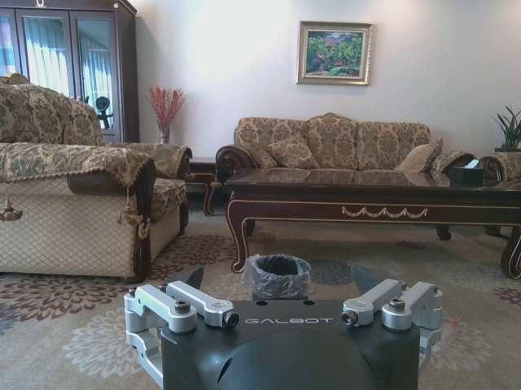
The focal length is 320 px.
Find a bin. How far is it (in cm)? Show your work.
Pixel: (277, 277)
Edges: (243, 279), (310, 276)
Apparent span = √((310 - 243)² + (279 - 276)²) = 67 px
True span ≈ 25.0 cm
Distance = focal length · true span / apparent span = 320 · 25.0 / 67 = 119.4 cm
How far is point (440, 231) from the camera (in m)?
2.474
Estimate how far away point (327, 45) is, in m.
3.504
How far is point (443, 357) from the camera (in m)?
1.109
